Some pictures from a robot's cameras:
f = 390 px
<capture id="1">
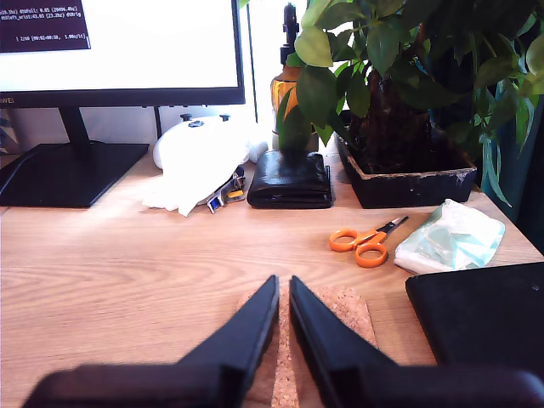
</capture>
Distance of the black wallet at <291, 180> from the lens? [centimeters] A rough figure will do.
It's roughly 44 cm from the lens.
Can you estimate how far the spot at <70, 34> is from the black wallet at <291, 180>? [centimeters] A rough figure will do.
Somewhere around 27 cm.
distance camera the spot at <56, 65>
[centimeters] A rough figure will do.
Estimated at 41 cm.
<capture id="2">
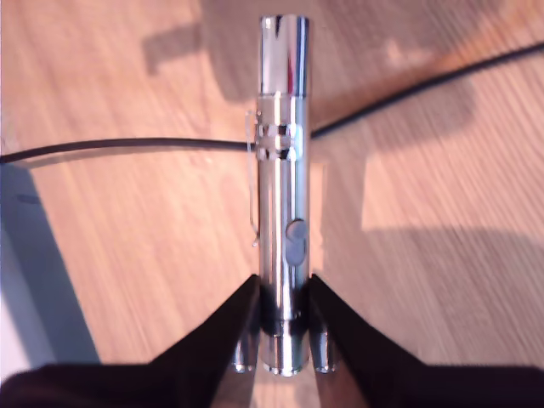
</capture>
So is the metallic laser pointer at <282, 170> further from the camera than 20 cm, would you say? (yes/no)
No.
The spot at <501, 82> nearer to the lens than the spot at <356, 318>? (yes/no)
No.
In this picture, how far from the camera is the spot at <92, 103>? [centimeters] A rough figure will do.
I'd estimate 21 cm.
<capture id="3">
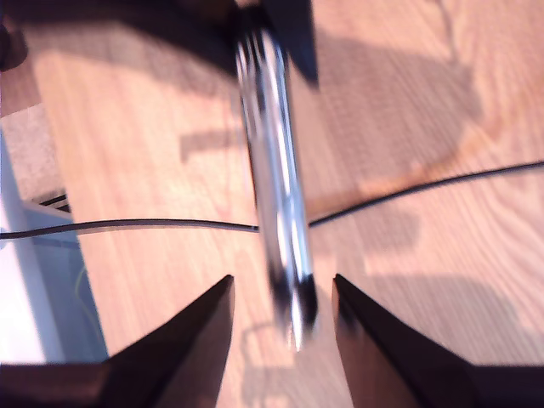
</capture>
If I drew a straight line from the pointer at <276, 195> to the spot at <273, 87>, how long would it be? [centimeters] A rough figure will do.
Looks like 3 cm.
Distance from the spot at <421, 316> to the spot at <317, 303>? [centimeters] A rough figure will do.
Somewhere around 15 cm.
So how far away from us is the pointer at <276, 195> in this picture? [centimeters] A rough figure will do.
The depth is 12 cm.
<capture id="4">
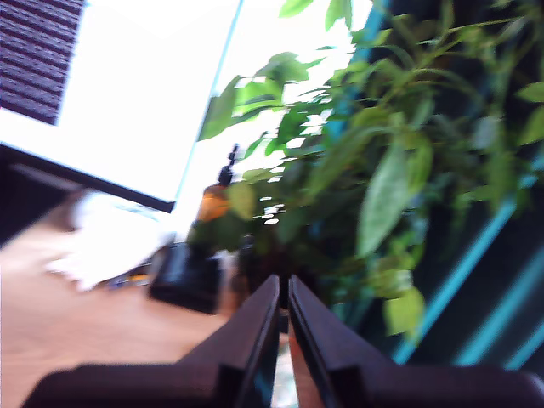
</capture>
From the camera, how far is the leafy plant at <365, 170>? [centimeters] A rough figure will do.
44 cm from the camera.
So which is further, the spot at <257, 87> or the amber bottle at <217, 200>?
That's the amber bottle at <217, 200>.
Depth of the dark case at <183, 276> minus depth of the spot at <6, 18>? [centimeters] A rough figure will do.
by 12 cm
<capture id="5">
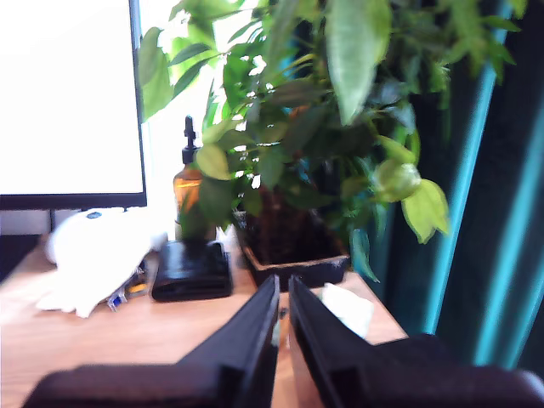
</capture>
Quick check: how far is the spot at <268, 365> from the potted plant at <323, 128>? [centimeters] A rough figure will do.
It's about 33 cm.
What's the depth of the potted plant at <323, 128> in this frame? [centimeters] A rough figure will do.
About 41 cm.
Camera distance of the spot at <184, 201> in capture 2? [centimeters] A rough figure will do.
Roughly 21 cm.
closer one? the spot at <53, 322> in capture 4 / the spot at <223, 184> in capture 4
The spot at <53, 322> in capture 4, I think.
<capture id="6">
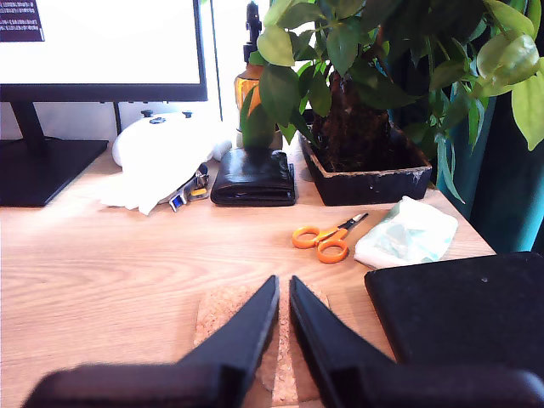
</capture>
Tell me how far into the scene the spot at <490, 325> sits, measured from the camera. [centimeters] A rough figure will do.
Depth: 25 cm.
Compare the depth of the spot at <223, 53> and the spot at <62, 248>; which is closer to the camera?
Closer: the spot at <62, 248>
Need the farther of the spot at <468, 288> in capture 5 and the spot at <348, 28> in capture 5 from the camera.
That's the spot at <468, 288> in capture 5.
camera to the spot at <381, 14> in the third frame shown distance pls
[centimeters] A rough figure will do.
27 cm.
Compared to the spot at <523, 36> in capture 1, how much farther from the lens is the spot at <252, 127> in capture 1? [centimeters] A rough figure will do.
Close to 18 cm.
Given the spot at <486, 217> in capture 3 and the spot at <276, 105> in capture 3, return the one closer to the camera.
That would be the spot at <276, 105> in capture 3.
